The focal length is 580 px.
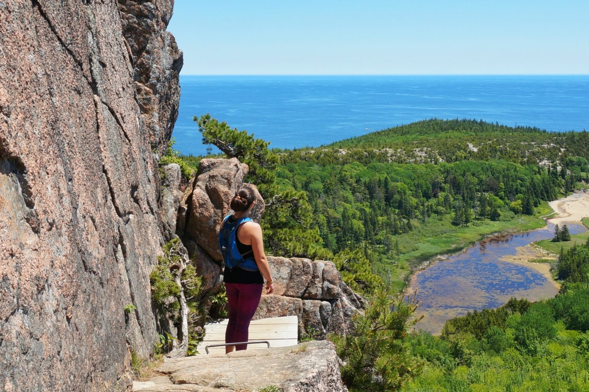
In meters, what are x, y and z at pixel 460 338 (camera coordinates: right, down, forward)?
(15.62, 13.18, 54.88)

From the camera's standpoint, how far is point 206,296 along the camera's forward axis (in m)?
13.0

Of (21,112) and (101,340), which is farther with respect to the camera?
(101,340)

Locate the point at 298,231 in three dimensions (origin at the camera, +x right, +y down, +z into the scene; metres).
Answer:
(0.16, 1.11, 18.73)

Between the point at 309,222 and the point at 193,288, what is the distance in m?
9.25

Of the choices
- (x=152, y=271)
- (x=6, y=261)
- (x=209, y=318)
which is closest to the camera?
(x=6, y=261)

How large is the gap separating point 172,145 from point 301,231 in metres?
5.97

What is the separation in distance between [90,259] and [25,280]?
154 cm

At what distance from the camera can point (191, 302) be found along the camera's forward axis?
38.5 feet

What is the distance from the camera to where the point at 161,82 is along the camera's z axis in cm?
1197

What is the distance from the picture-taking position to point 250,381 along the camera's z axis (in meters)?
6.60

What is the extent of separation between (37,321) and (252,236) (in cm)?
300

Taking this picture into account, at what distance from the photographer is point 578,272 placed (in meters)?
74.4

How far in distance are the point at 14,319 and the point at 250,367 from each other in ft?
10.7

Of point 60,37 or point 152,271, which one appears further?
point 152,271

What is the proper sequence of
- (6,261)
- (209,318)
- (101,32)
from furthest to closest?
(209,318) > (101,32) > (6,261)

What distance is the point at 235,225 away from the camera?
24.9 ft

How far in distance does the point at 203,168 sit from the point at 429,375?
33472 millimetres

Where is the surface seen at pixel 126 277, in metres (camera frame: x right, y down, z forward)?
(-2.08, 1.00, 7.47)

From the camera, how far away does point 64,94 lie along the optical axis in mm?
5929

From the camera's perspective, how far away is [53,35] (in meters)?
5.80

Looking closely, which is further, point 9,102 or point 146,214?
point 146,214

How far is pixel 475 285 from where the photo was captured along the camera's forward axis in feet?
247
